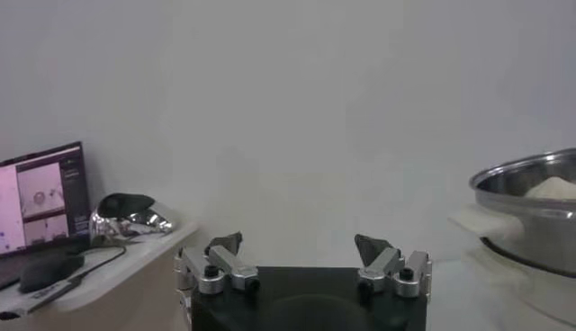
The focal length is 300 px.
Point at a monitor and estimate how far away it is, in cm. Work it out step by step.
Location: (45, 203)
Endpoints: (35, 153), (47, 245)
Size in pixels = √((47 − 35)² + (245 − 153)²) = 93 px
Actual size ≈ 25.6 cm
Distance from the camera = focal length × actual size ÷ size in pixels = 300 × 25.6 ÷ 93 = 82.6 cm
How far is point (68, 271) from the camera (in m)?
0.50
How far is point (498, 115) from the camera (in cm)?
63.5
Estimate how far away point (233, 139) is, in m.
0.73
